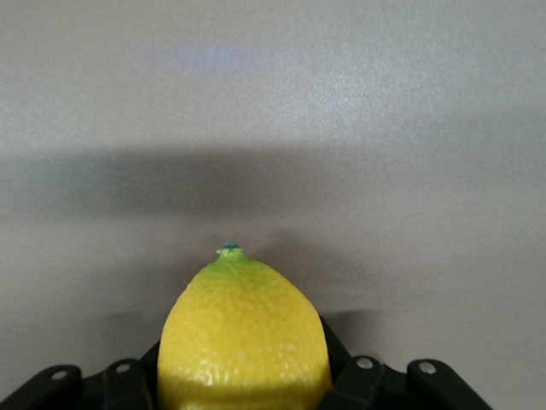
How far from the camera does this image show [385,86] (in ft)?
0.43

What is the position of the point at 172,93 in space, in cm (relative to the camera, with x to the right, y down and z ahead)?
(-4.1, -4.6, 13.3)

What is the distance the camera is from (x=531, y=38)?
129 mm

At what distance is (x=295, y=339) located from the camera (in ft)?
0.34

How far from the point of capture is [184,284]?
5.90 inches

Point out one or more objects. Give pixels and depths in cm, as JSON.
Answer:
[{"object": "lemon", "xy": [245, 342], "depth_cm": 9.7}]

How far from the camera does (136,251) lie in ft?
0.48

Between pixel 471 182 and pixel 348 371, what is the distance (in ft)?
0.31

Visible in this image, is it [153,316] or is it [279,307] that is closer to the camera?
[279,307]

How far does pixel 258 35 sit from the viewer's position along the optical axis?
12.9cm

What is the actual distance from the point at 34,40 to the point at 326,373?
0.541 feet

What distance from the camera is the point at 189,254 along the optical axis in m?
0.15

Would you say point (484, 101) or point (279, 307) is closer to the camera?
point (279, 307)

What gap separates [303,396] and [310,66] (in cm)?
11.7

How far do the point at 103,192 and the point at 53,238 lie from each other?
32 millimetres

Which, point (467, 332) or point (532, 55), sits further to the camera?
point (467, 332)

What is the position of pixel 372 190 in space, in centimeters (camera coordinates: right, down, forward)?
(4.2, -0.7, 14.1)

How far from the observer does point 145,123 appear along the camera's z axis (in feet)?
0.45
